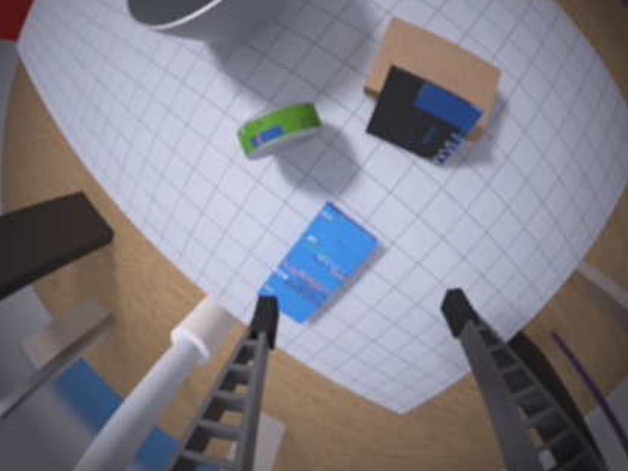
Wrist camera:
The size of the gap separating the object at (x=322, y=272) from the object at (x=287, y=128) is 0.073 meters.
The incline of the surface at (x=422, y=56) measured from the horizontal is 0 degrees.
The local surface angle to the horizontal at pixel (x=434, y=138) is 47 degrees.
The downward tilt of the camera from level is 68 degrees.
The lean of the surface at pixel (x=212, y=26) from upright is 8 degrees.
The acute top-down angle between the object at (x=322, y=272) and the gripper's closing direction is 54 degrees.
